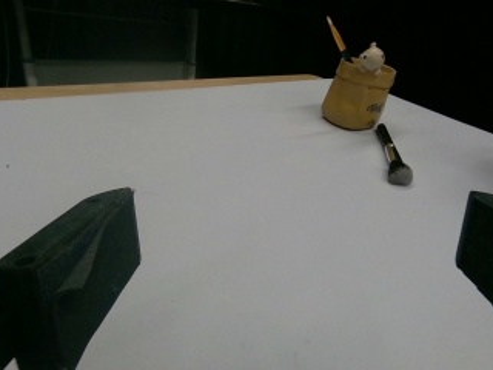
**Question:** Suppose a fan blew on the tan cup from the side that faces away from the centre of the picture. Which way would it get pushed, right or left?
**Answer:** left

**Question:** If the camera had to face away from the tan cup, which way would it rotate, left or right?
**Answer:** left

